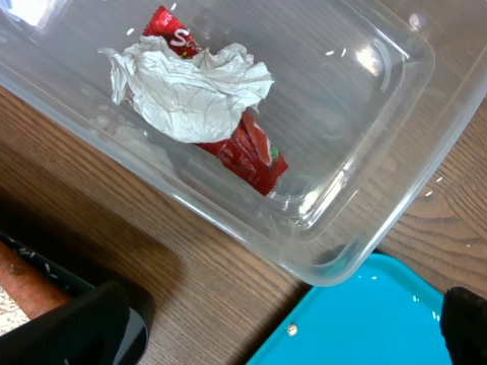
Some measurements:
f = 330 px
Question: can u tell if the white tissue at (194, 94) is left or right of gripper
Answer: left

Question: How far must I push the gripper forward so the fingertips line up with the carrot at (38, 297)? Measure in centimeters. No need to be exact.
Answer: 10 cm

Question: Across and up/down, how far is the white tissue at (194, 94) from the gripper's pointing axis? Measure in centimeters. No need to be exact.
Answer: left by 6 cm, up by 3 cm

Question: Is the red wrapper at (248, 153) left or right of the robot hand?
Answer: left

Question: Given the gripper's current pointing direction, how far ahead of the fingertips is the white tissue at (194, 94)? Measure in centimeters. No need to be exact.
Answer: 13 cm

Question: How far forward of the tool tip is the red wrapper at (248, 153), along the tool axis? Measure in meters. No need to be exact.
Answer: 0.14 m

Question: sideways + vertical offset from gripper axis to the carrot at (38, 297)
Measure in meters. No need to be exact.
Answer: left by 0.17 m, down by 0.10 m

